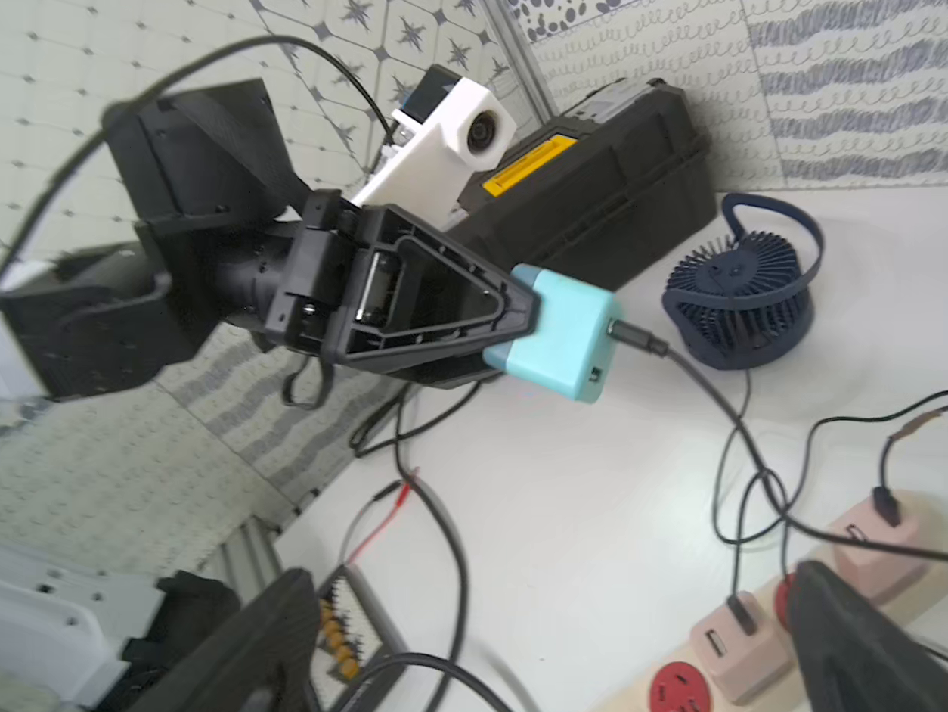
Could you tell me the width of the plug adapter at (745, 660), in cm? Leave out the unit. 4.8
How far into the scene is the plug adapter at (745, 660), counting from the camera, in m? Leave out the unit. 0.285
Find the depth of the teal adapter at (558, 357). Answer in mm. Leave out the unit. 188
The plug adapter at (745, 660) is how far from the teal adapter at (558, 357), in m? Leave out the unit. 0.221
